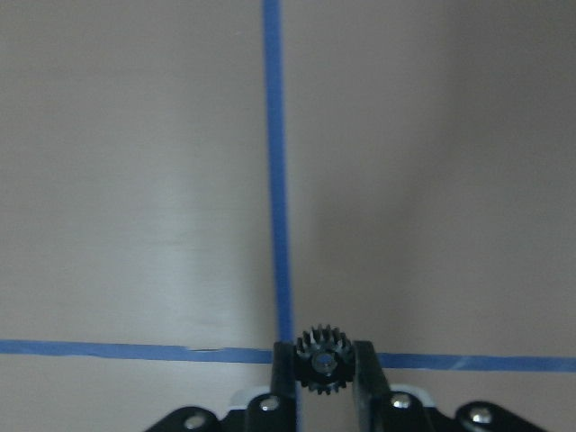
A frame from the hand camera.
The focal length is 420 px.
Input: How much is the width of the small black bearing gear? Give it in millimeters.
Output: 20 mm
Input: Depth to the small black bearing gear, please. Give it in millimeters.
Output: 145 mm
